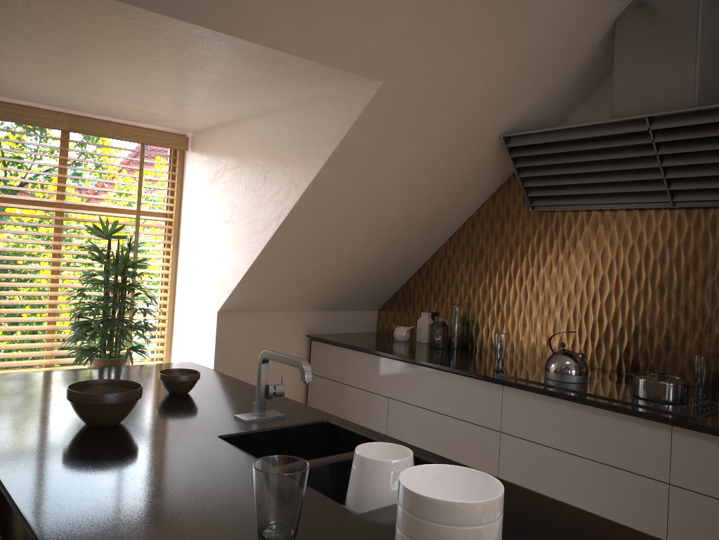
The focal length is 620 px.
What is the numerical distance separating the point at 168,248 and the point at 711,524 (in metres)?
3.25

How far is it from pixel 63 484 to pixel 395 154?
2136 millimetres

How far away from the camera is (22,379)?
7.61ft

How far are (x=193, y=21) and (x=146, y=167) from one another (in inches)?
84.4

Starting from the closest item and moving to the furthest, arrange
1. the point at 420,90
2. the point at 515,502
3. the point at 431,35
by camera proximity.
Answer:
1. the point at 515,502
2. the point at 431,35
3. the point at 420,90

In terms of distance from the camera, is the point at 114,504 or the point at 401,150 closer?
the point at 114,504

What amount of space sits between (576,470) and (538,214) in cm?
143

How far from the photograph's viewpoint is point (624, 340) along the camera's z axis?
3054 millimetres

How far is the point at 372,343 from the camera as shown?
12.5 ft

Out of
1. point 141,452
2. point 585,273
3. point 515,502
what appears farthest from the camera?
point 585,273

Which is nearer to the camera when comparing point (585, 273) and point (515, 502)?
point (515, 502)

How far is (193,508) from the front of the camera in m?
1.26

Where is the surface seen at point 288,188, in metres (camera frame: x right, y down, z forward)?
(-0.36, -0.28, 3.14)

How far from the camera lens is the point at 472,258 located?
150 inches

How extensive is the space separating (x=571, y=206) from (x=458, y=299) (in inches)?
37.8

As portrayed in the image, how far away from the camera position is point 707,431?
2191mm

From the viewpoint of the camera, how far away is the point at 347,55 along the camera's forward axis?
2.45 meters

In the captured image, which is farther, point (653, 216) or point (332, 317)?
point (332, 317)

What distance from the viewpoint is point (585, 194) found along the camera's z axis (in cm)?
325

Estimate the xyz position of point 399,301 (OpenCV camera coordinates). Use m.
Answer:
(0.28, 0.40, 4.28)

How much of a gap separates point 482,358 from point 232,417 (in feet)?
6.01

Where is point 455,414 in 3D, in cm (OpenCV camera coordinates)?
(47, 84, 307)

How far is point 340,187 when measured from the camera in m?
3.12
